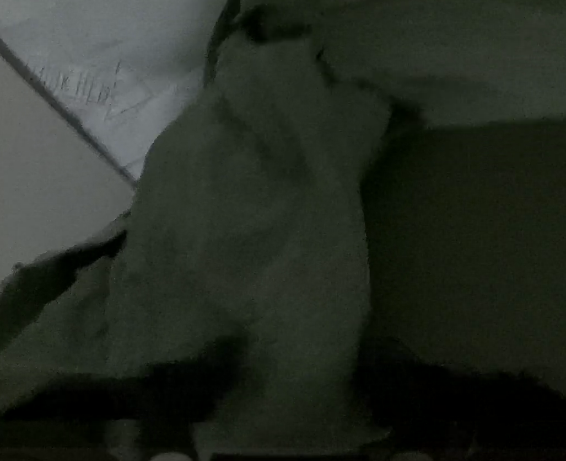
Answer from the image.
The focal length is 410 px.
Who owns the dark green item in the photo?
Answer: Can't tell from the photo
From this vantage point, how far off is the surface at (519, 99)? (Unit: cm) Write numbers in words.
Answer: Twenty-one centimetres
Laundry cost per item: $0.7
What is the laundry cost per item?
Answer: $0.7
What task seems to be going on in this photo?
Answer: Seemingly handling or folding cloth
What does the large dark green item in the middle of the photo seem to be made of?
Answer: Cloth or fabric
Check whether the distance from the camera to the spot at (551, 258) is below 30 centimetres.
Answer: Yep
How distant is the spot at (551, 258) from the surface at (519, 99)? (Unit: cm) Write numbers in words.
Answer: Twelve centimetres
what is distance of the surface at (469, 84) to the camera
(Unit: cm) Write numbers in words.
Answer: Twenty-three centimetres
